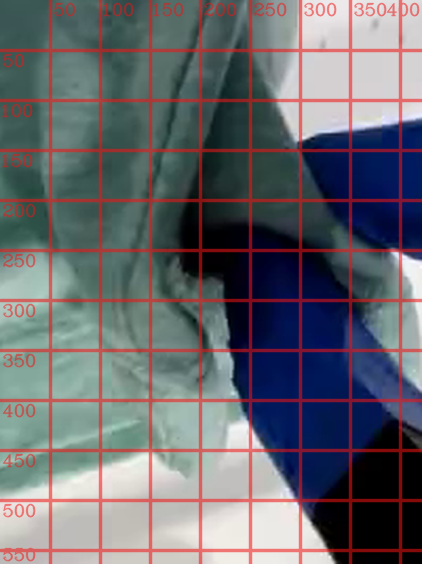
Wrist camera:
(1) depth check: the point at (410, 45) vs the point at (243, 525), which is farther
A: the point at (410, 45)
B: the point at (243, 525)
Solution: B
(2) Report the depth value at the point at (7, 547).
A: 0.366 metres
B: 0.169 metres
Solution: A
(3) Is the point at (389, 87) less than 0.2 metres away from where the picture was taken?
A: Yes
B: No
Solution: B
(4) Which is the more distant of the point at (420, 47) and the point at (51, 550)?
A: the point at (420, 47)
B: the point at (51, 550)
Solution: B
